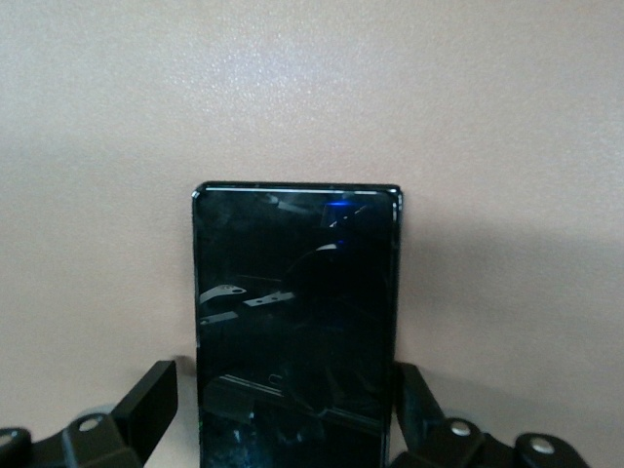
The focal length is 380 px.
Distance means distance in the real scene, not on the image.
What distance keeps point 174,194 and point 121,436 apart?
0.259ft

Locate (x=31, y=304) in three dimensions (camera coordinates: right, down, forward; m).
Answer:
(-0.115, 0.028, 0.152)

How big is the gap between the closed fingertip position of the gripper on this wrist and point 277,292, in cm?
5.3

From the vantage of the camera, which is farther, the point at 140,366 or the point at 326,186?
the point at 140,366

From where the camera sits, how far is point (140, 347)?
15.0 centimetres

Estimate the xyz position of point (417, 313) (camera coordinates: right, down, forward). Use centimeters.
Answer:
(3.8, 2.9, 13.8)

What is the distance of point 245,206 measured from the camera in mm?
126

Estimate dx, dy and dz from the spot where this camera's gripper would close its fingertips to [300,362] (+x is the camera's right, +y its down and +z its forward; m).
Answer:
(0.006, -0.015, -0.031)

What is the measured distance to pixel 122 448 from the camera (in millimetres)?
94

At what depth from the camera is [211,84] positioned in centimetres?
13.1

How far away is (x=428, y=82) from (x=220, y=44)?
71 mm

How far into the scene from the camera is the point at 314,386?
134mm

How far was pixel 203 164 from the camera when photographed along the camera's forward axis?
136 millimetres

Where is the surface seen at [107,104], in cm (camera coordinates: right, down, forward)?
(-7.5, -4.7, 13.5)

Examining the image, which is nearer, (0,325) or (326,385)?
(326,385)

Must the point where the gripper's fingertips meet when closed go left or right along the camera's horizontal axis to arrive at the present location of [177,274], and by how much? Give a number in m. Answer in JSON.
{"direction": "left", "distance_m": 0.041}

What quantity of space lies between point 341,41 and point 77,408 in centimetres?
17.9

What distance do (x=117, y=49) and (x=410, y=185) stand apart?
113 mm

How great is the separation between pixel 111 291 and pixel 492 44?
0.163 metres

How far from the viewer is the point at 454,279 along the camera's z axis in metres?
0.135

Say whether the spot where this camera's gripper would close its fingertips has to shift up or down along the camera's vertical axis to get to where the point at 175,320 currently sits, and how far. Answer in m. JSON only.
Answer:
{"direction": "up", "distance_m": 0.027}

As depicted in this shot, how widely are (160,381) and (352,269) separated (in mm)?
79

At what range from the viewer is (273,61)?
0.419 feet

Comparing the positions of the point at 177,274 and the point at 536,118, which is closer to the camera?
the point at 536,118

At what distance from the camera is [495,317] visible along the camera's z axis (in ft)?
0.445
